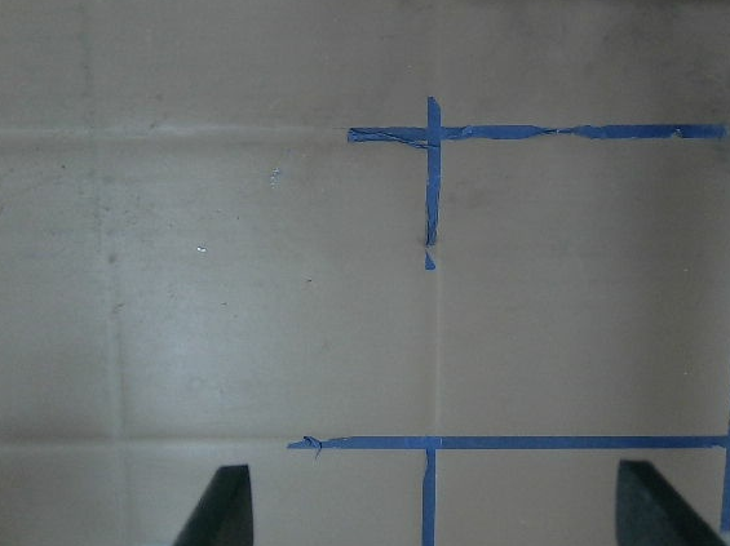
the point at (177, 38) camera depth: 17.2 in
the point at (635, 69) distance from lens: 16.8 in
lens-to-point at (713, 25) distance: 16.5 in
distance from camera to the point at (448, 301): 18.1 in
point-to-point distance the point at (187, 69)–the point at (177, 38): 0.9 in
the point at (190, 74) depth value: 17.4 in
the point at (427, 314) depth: 18.2 in
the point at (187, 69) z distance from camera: 17.3 in
